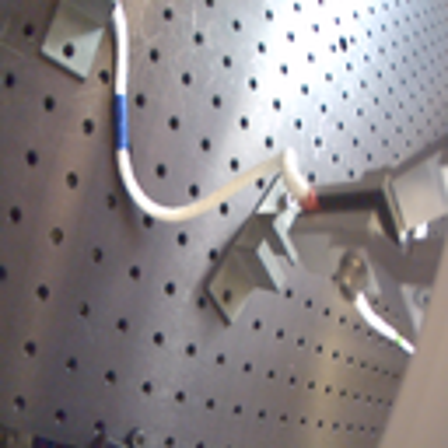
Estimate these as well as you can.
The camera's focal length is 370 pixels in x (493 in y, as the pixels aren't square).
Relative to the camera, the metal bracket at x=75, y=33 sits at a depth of 18 centimeters.
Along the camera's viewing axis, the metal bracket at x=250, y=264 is 24 centimeters out.
